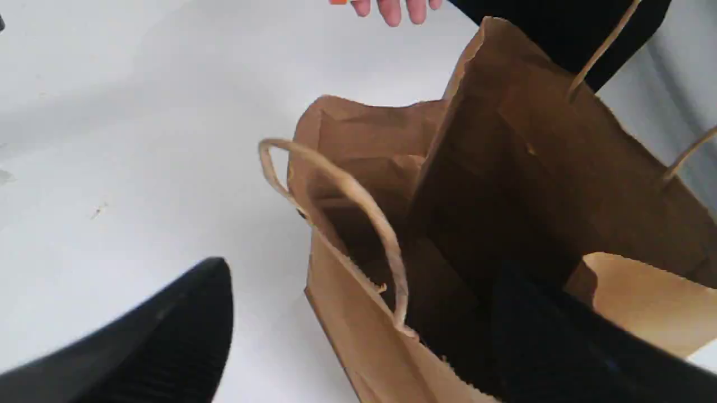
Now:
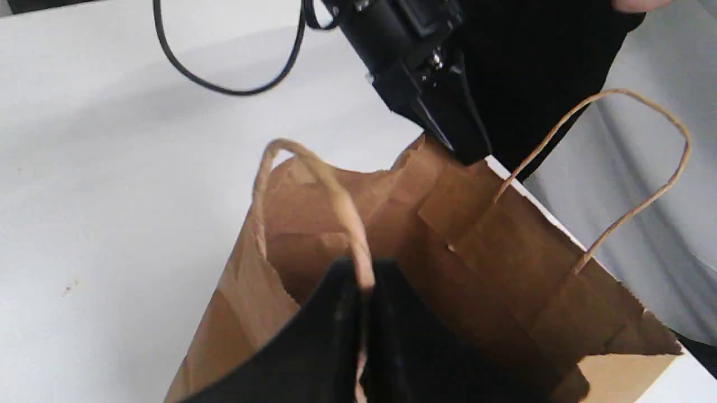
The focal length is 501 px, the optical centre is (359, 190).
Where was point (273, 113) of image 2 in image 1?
[310, 31]
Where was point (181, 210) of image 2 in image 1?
[216, 129]
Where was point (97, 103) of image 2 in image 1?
[124, 23]
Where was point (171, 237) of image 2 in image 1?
[206, 156]
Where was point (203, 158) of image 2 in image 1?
[237, 77]
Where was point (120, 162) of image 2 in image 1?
[150, 80]
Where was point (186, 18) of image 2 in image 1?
out of view
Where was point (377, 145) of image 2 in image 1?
[424, 63]
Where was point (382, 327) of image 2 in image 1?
on the gripper
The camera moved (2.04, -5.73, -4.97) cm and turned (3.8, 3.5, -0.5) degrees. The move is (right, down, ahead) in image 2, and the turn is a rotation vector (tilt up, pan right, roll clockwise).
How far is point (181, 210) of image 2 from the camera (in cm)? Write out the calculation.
Match in image 1: (216, 129)
Lens distortion: small
Corrected for the turn = (216, 129) rotated by (-3.8, -3.5, 0.5) degrees = (184, 160)
Parallax in y = 160 - 210 = -50 px
Pixels from centre = 160 - 190 = -30 px
Depth = (focal length * move down - pixels from centre * move ahead) / parallax = (501 * (-5.73) - (-30) * (-4.97)) / (-50) = (-2870.73 - 149.1) / (-50) = -3019.83 / (-50) = 60.4 cm
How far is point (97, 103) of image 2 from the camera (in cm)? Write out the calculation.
Match in image 1: (124, 23)
Lens distortion: small
Corrected for the turn = (124, 23) rotated by (-3.8, -3.5, 0.5) degrees = (92, 52)
Parallax in y = 52 - 103 = -51 px
Pixels from centre = 52 - 190 = -138 px
Depth = (focal length * move down - pixels from centre * move ahead) / parallax = (501 * (-5.73) - (-138) * (-4.97)) / (-51) = (-2870.73 - 685.86) / (-51) = -3556.59 / (-51) = 69.7 cm
